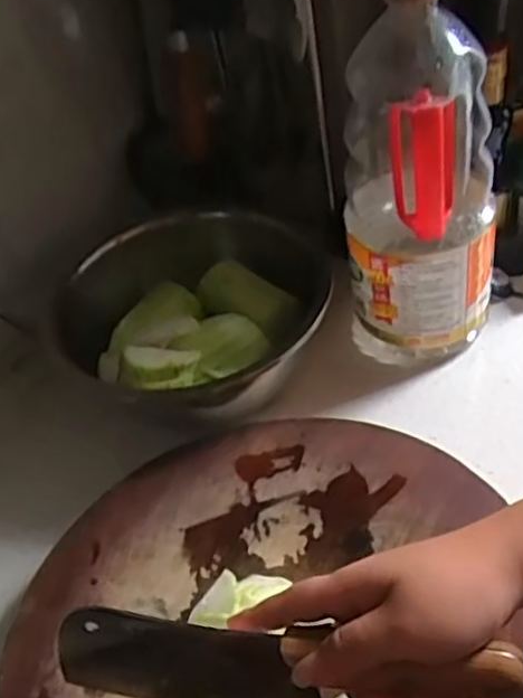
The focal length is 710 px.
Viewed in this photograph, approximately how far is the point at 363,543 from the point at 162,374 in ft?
0.657

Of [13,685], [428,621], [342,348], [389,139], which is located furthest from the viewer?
[342,348]

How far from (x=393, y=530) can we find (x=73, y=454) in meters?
0.279

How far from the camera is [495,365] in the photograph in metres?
0.599

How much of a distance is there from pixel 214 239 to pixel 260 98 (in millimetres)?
131

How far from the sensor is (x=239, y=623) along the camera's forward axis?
331mm

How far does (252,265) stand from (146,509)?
0.277 metres

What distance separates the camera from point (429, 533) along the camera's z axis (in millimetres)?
451

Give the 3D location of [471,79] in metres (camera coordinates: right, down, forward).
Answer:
(0.144, -0.178, 0.495)

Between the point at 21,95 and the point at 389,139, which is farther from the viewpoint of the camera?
the point at 21,95

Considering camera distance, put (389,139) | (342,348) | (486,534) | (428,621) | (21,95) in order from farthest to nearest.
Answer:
(21,95) → (342,348) → (389,139) → (486,534) → (428,621)

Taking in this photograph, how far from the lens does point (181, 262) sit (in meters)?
0.691

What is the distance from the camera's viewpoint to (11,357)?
0.650m

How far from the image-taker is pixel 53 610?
0.464m

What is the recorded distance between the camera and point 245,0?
22.83 inches

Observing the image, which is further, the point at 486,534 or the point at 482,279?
the point at 482,279

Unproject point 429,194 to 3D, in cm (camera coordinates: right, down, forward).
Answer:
(12.4, -11.0, 52.5)

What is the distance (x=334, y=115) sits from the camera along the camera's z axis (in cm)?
65.6

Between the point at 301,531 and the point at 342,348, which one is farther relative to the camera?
the point at 342,348

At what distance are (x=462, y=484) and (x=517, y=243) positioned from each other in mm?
293

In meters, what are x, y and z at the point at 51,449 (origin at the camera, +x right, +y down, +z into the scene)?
(-0.167, 0.085, 0.602)

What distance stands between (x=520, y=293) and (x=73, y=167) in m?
0.502

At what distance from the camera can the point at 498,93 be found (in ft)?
1.952
